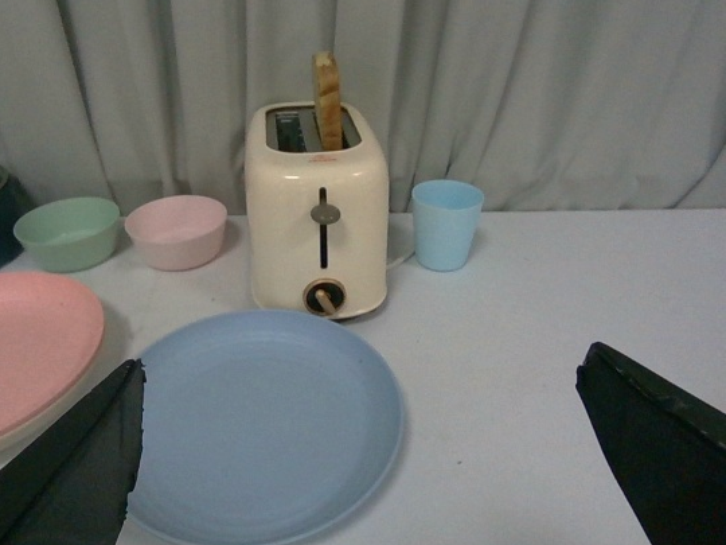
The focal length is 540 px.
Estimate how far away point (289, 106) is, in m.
0.611
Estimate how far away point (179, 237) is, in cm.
67.0
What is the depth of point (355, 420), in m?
0.415
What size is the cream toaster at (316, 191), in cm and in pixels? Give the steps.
Actual span ≈ 20.0 cm
Opposite edges: (316, 120), (316, 314)
Apparent span = 314 − 120 = 194 px
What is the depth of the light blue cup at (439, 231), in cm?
62.6
